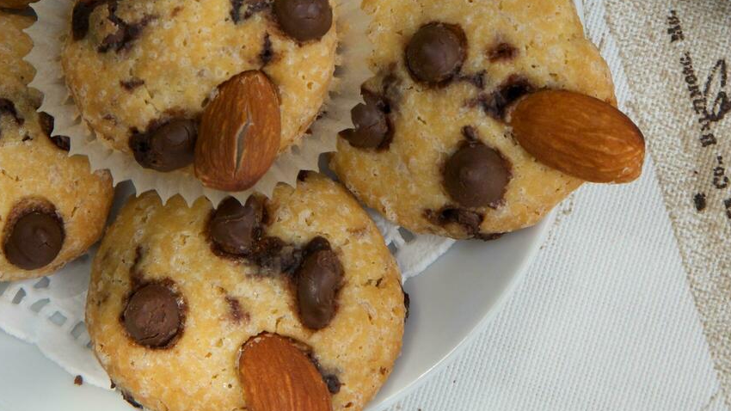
Prompt: How much distance separates the camera from the white paper doily at [70, 284] (cm)? Reply in plain English.
Response: It's roughly 24.9 centimeters from the lens.

Prompt: What's the distance between the white paper doily at [70, 284] and the chocolate chip at [317, 284] (cm)? Reply in plain English.
Response: roughly 4.9 centimeters

Prompt: Actual length of the chocolate chip at [317, 284], please. (Unit: cm) Reply in plain English.
Response: About 1.4 centimeters, I think.

